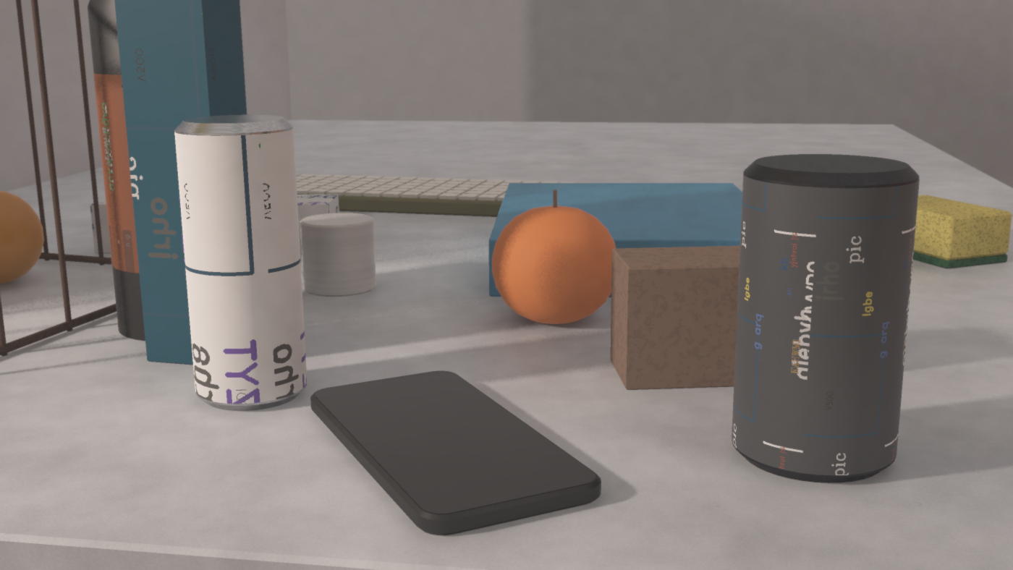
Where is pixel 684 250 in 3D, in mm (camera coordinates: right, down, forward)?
(91, -18, 557)

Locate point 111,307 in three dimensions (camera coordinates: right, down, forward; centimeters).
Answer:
(-24.6, 1.4, 67.6)

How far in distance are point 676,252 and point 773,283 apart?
14.0 cm

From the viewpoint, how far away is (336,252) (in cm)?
71.1

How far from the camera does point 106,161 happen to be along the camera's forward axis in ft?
1.996

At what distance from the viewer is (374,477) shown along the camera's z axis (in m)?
0.428

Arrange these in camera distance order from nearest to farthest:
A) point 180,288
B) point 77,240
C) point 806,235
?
1. point 806,235
2. point 180,288
3. point 77,240

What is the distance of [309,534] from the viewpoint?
1.266 ft

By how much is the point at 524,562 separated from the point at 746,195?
167mm

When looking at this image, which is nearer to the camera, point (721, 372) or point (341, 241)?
point (721, 372)

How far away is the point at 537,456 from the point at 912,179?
178mm

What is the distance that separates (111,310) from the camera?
675mm

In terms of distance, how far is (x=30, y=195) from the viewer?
3.777ft

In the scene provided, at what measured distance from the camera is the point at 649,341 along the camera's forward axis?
1.731ft

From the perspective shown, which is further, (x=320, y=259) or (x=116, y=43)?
(x=320, y=259)

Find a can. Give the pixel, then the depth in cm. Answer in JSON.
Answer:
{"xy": [242, 259], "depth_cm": 48.8}

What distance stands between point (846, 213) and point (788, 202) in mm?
21

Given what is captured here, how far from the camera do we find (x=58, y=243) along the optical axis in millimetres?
631

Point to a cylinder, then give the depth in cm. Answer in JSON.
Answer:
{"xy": [338, 254], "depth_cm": 71.1}
